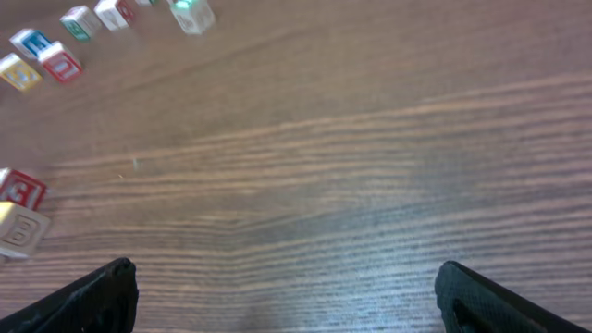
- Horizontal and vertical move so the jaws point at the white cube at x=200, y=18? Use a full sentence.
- In the plane normal to the approach direction, the tool must move to align with the white cube at x=200, y=18 by 0.104 m to the left and 0.082 m up.
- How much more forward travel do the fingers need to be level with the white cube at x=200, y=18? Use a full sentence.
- Along the tool axis, the white cube at x=200, y=18 sits beyond the tool tip by 0.290 m.
